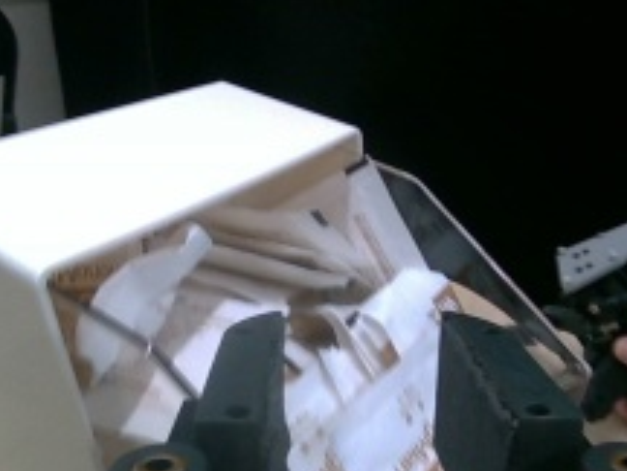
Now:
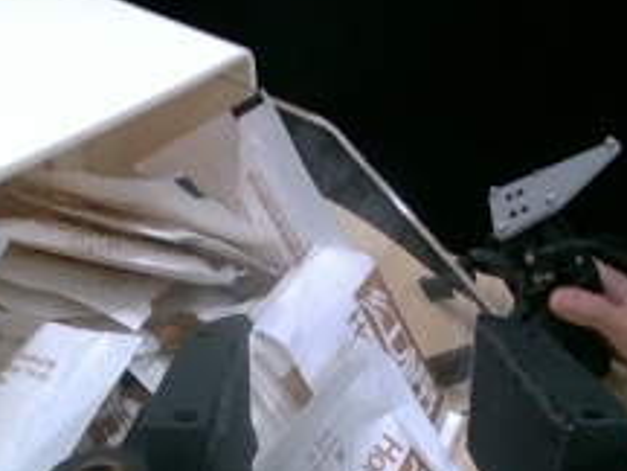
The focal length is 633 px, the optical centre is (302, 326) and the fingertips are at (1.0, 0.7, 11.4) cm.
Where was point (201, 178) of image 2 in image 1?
[326, 213]
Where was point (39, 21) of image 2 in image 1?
[217, 111]
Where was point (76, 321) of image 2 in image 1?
[244, 300]
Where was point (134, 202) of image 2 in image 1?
[276, 230]
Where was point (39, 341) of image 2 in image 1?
[222, 310]
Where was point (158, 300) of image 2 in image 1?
[291, 300]
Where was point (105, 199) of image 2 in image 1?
[256, 228]
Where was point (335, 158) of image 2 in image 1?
[421, 205]
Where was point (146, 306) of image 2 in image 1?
[284, 302]
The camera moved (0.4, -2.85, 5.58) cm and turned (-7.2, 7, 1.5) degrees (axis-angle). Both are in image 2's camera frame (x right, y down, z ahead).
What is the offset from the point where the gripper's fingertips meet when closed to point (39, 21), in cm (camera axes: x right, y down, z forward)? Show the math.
Match in image 1: (217, 111)
Lens distortion: small
With the camera's turn undone = (217, 111) rotated by (7.2, -7, -1.5) degrees = (122, 14)
Shift in x = 122 - 39 = 83 px
Pixels from centre = 122 - 302 = -180 px
Depth = (focal length · move right - pixels from centre · move ahead) / shift = (633 · 0.4 - (-180) · 5.58) / 83 = (253.2 - (-1004.4)) / 83 = 1257.6 / 83 = 15.2 cm
Right of the camera = (x - centre x) · depth / focal length = (39 - 302) · 15.2 / 633 = -6.3 cm
Down from the camera = (y - centre y) · depth / focal length = (21 - 326) · 15.2 / 633 = -7.3 cm
Offset = (right, down, depth) - fingertips = (-6.3, -7.3, 15.2) - (1.0, 0.7, 11.4) = (-7.3, -8.0, 3.8) cm
If I closed now, would that point be between the fingertips? no
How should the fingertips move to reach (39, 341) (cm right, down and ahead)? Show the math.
Match in image 1: (222, 310)
Lens distortion: small
With the camera's turn undone = (222, 310) rotated by (7.2, -7, -1.5) degrees = (139, 232)
Shift in y = 232 - 341 = -109 px
Pixels from centre = 232 - 326 = -94 px
Depth = (focal length · move down - pixels from centre · move ahead) / shift = (633 · (-2.85) - (-94) · 5.58) / (-109) = (-1804.05 - (-524.52)) / (-109) = -1279.53 / (-109) = 11.7 cm
Right of the camera = (x - centre x) · depth / focal length = (39 - 302) · 11.7 / 633 = -4.9 cm
Down from the camera = (y - centre y) · depth / focal length = (341 - 326) · 11.7 / 633 = 0.3 cm
Offset = (right, down, depth) - fingertips = (-4.9, 0.3, 11.7) - (1.0, 0.7, 11.4) = (-5.9, -0.4, 0.3) cm
If I closed now, would that point be between the fingertips? no
